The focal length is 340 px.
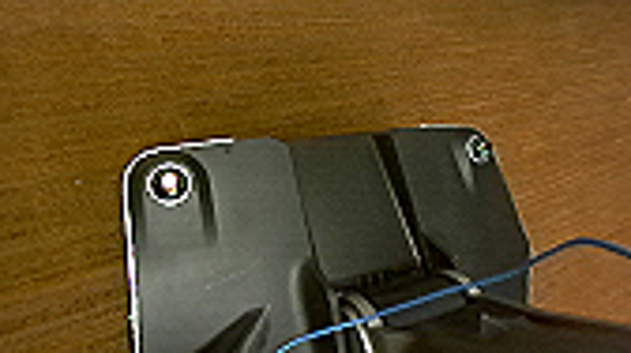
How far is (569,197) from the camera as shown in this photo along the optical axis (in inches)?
40.37

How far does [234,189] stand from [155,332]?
195 millimetres

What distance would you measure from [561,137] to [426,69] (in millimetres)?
490

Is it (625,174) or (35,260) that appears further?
(625,174)

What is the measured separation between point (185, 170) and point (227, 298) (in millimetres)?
172

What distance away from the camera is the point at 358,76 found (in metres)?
0.924

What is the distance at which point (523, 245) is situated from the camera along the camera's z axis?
63.0 cm

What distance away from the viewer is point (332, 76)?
0.899m

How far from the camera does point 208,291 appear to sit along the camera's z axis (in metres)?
0.427

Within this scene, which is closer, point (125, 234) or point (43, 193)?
point (125, 234)

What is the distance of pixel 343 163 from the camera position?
1.942ft

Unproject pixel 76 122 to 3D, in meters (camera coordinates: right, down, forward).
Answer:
(-0.482, -0.111, 0.691)

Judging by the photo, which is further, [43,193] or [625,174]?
[625,174]

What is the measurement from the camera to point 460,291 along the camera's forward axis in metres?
0.426

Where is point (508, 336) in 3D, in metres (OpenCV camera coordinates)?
(0.159, 0.131, 0.280)

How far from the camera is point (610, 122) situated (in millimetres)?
1117

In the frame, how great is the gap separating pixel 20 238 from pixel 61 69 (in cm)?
34.7

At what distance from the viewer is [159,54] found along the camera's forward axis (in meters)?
0.771

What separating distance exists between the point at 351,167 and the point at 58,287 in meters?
0.563

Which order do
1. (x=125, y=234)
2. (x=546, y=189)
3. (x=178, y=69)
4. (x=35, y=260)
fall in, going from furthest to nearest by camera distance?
(x=546, y=189) > (x=178, y=69) > (x=35, y=260) > (x=125, y=234)

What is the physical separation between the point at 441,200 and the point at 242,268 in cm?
35.0

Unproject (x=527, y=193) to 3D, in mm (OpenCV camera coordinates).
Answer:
(626, 49, 1005)

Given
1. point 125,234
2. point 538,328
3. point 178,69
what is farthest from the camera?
point 178,69
